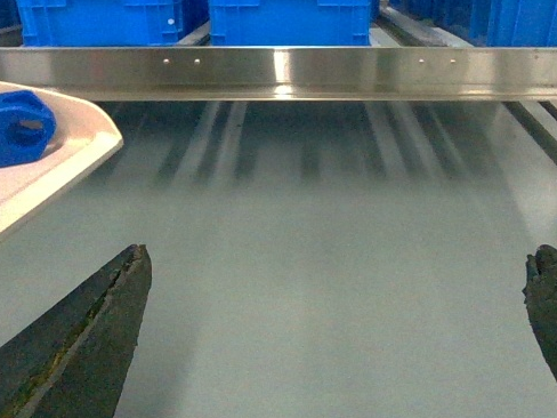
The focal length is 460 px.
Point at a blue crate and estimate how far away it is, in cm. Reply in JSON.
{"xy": [266, 1], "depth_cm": 84.5}
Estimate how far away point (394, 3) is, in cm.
149.2
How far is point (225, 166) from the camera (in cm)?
115.7
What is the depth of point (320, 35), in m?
0.87
